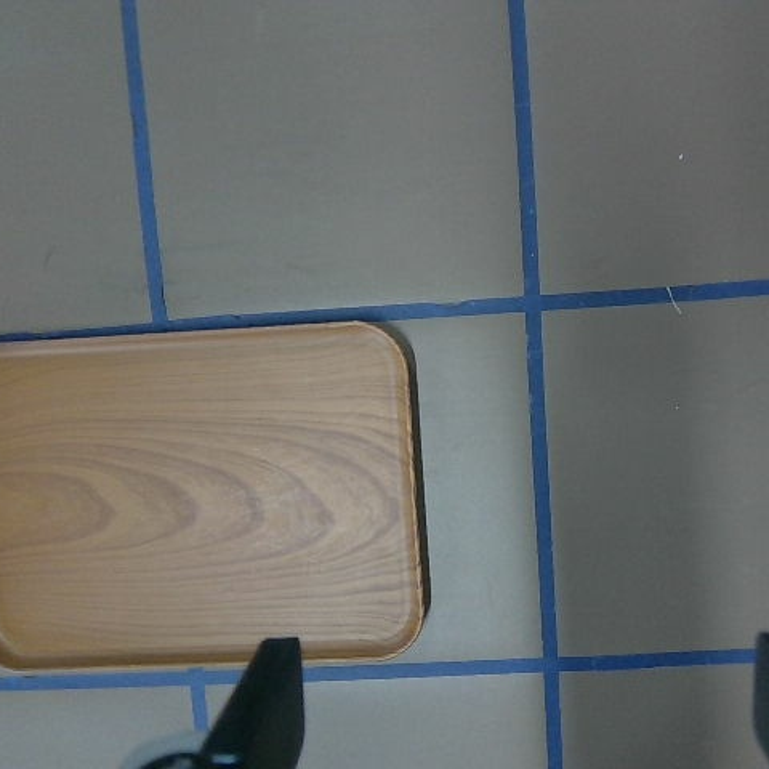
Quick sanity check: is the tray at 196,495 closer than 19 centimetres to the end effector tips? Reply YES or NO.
NO.

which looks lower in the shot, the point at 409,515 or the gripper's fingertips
The gripper's fingertips.

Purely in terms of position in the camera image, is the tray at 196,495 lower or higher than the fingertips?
Higher.

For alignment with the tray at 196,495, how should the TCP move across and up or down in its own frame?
19.6 centimetres to the left / 5.3 centimetres down.

